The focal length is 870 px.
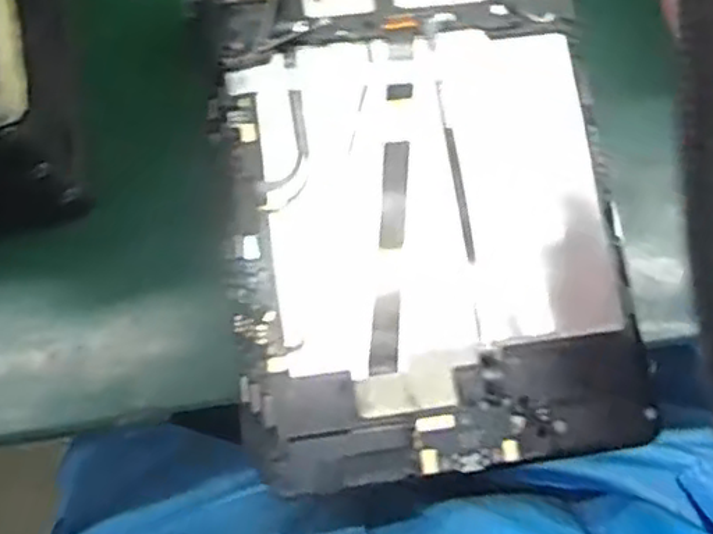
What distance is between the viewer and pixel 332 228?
13.52 inches

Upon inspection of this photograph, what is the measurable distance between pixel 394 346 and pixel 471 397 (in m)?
0.035

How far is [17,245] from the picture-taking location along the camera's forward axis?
429mm

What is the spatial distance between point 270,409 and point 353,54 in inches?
5.83

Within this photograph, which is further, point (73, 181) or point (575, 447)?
point (73, 181)

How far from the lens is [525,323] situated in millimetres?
334

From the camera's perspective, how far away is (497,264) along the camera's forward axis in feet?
1.119

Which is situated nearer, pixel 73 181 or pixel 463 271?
pixel 463 271

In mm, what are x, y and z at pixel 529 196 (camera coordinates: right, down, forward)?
(70, -28, 347)

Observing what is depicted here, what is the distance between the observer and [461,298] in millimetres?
338

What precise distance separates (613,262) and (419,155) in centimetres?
8.9

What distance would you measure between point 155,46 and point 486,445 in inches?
10.98

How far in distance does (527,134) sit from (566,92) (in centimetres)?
2.5

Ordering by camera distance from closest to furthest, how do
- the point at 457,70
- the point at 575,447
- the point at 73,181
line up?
the point at 575,447 < the point at 457,70 < the point at 73,181

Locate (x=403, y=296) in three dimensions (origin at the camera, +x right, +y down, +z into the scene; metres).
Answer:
(0.018, 0.012, 0.337)

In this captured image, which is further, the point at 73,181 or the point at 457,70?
the point at 73,181

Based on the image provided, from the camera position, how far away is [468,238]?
0.344 metres

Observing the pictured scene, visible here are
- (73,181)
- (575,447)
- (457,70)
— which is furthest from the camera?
(73,181)

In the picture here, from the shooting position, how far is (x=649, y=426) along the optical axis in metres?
0.327

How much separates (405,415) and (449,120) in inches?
4.76

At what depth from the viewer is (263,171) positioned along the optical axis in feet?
1.142

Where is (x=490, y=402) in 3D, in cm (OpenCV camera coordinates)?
(5.1, 5.1, 32.7)

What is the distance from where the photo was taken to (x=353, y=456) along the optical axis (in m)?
0.324
